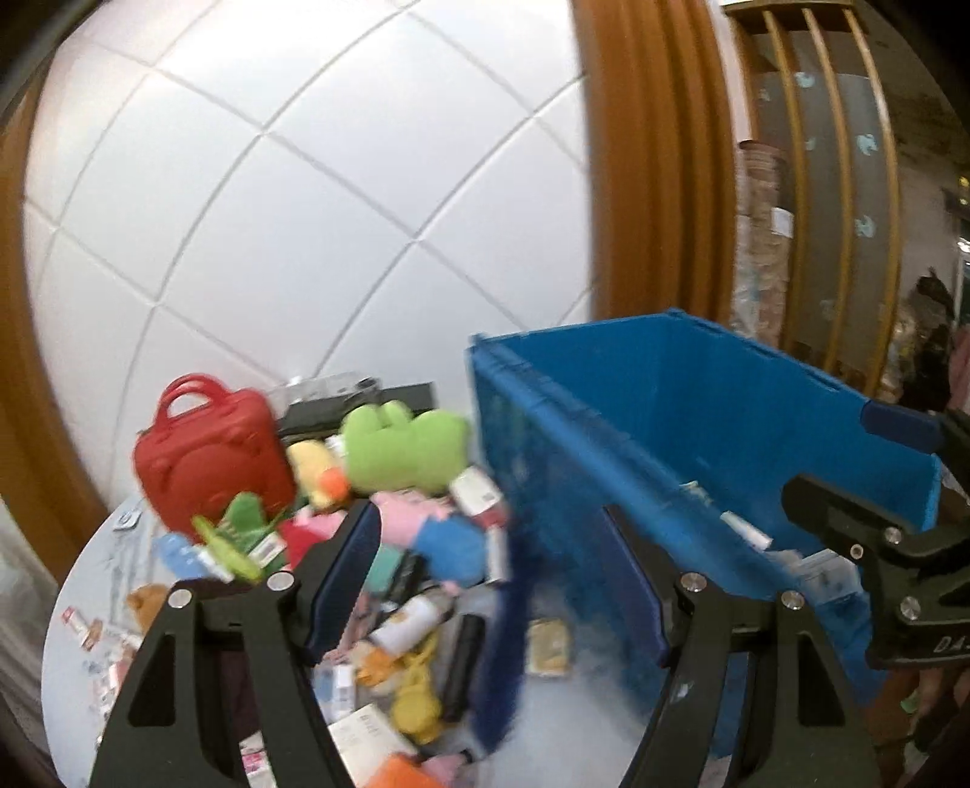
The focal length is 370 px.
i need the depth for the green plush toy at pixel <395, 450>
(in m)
0.522 metres
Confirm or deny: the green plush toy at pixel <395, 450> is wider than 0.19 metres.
No
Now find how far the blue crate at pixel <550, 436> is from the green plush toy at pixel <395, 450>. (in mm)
272 millimetres
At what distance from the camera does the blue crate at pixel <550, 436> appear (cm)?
32.6 centimetres
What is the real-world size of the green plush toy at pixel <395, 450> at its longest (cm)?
17.8 centimetres
